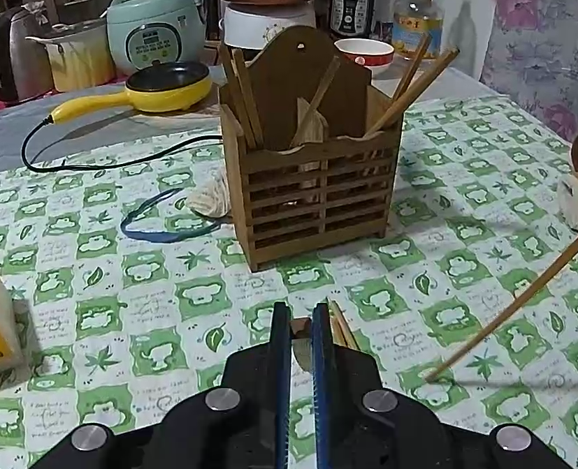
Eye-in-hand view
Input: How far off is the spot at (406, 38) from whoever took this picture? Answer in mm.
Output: 813
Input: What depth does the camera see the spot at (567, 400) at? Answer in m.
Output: 0.265
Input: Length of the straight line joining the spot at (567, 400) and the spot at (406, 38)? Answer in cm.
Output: 77.3
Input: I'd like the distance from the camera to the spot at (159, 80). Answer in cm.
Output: 67.2
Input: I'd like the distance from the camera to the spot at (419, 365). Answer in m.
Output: 0.307
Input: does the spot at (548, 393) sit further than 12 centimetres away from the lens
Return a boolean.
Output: true
